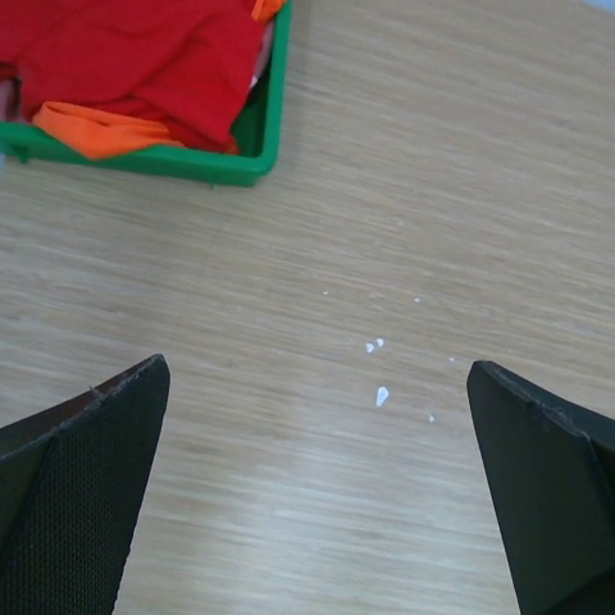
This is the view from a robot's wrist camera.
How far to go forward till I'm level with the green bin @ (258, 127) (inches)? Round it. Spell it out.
twelve inches
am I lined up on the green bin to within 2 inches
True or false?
false
